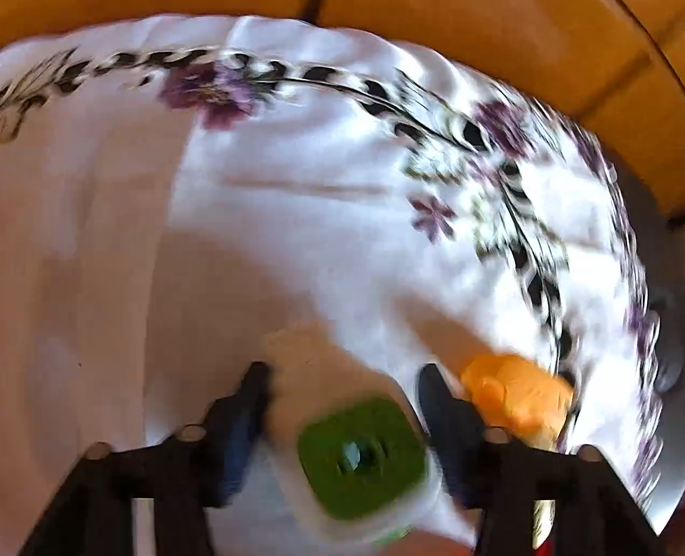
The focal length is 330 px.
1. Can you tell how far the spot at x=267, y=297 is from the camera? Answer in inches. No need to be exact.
5 inches
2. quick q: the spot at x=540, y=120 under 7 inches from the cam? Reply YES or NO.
NO
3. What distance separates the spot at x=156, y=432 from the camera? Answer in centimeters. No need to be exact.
10 centimeters
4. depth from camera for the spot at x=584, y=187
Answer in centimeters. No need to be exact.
24 centimeters
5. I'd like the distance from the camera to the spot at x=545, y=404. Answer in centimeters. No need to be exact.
13 centimeters
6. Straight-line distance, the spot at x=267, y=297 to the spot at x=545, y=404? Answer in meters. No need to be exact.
0.14 meters
